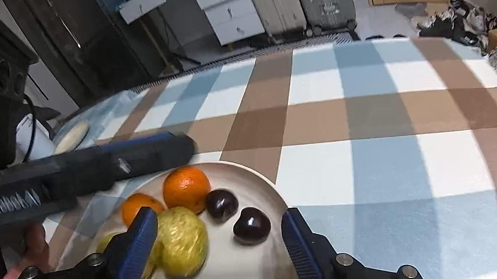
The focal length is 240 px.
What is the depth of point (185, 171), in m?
0.189
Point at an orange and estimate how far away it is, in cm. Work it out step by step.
Position in the image: (187, 188)
Edges: (163, 183), (209, 192)
Size in pixels = sqrt((209 - 163)**2 + (192 - 183)**2) = 47 px
Actual size ~ 3.8 cm
Depth = focal length * actual size / size in pixels = 240 * 3.8 / 47 = 19.4 cm
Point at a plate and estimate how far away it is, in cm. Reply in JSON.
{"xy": [271, 192], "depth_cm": 16.2}
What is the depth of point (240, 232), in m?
0.156
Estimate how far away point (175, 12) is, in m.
1.882
